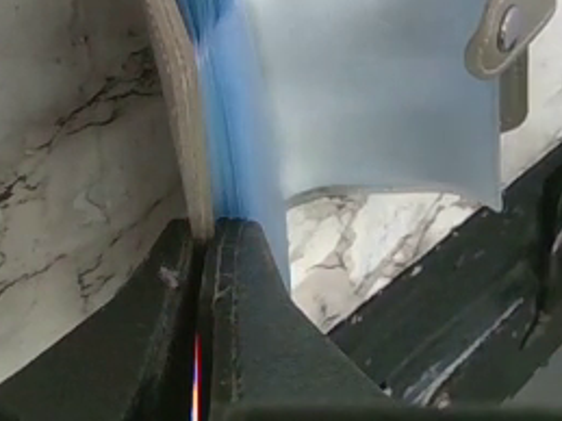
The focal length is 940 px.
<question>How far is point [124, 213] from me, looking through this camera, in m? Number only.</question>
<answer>0.210</answer>
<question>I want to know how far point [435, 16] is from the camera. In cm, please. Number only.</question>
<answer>19.6</answer>
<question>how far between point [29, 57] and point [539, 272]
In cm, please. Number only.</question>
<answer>31.2</answer>
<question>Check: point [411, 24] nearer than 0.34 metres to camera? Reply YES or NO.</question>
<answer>YES</answer>
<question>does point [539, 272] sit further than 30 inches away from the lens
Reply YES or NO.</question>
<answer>NO</answer>
